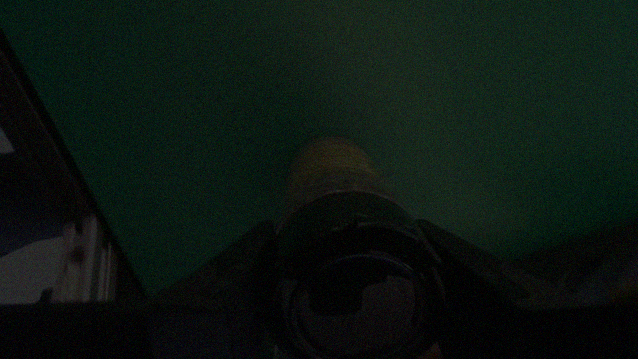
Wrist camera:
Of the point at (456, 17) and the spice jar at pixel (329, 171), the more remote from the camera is the point at (456, 17).
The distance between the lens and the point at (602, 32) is 0.163 m.
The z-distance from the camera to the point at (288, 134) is 0.172 m.
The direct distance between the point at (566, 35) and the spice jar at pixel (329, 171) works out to 0.149 m.
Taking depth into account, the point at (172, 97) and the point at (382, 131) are 0.110 m apart.
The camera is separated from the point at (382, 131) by 0.173 m.
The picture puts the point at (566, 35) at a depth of 0.163 m.
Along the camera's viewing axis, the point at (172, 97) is 0.165 m out.
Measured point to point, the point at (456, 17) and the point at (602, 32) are 0.077 m apart.
